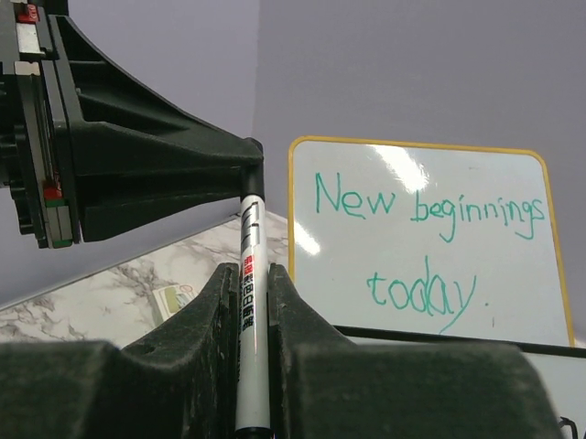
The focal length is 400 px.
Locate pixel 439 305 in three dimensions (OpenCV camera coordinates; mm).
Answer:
(170, 101, 471)

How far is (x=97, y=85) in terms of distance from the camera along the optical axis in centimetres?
17.4

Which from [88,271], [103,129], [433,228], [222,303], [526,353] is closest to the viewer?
[222,303]

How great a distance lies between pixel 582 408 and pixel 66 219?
0.29 m

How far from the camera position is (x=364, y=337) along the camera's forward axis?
237 mm

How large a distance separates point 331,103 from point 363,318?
425mm

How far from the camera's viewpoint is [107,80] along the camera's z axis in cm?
17.6

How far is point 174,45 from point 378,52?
0.33 m

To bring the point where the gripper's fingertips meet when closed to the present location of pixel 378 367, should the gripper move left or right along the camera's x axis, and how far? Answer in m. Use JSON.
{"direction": "right", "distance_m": 0.021}

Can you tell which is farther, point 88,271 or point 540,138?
point 88,271

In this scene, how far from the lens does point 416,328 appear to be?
0.46m

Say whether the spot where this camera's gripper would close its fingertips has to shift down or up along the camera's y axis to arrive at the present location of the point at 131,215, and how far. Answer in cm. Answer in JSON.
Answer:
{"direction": "up", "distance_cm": 2.2}

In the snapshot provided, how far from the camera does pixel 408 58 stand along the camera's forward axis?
0.63 metres

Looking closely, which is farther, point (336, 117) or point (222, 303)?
point (336, 117)

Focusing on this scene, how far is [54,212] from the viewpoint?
145mm

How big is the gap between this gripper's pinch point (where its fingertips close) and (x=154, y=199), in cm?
5.5

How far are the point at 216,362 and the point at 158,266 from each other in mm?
568

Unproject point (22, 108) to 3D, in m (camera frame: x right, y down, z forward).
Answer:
(-0.085, -0.035, 0.120)

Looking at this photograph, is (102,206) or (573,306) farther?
(573,306)

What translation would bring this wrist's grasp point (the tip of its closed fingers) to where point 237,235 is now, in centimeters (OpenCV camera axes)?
(-9.0, 1.0, 59.1)

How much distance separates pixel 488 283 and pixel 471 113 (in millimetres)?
264

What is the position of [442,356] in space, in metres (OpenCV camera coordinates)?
(0.013, 0.012, 0.034)

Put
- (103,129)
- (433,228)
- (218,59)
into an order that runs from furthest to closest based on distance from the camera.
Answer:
(218,59) > (433,228) > (103,129)

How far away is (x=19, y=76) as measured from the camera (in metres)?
0.11

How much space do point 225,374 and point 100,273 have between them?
554 millimetres

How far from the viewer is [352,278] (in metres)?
0.46

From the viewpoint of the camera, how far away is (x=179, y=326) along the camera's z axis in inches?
3.37
